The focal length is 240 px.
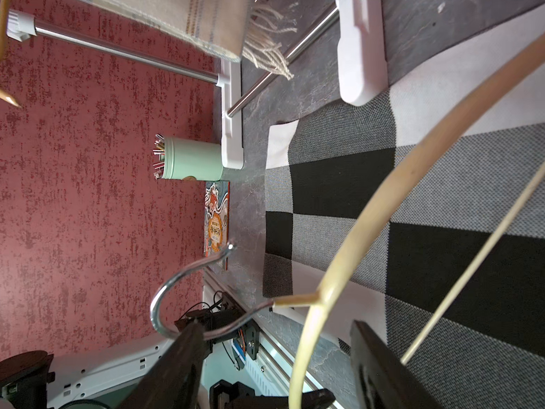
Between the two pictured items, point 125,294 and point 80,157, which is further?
point 125,294

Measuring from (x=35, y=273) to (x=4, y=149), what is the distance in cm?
29.5

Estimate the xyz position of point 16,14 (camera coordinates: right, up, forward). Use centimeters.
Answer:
(-40.4, 27.9, 37.0)

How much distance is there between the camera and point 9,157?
571mm

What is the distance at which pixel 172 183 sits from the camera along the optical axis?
2.539 ft

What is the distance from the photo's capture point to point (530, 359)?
0.542ft

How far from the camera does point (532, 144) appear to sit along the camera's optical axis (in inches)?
6.43

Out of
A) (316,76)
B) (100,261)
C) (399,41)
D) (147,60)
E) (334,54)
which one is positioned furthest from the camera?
(100,261)

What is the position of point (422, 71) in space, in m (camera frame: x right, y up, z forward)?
(0.140, 0.116, 0.219)

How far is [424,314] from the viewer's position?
223mm

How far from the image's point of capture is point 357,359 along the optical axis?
9.5cm

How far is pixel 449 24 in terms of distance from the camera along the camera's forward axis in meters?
0.211

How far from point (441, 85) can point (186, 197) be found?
0.743m

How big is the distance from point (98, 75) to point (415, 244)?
83.4 cm

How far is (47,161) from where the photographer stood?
607mm

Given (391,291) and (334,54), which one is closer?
(391,291)

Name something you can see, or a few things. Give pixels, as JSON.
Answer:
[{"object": "hook", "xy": [154, 310]}]

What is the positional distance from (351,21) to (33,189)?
0.786 metres
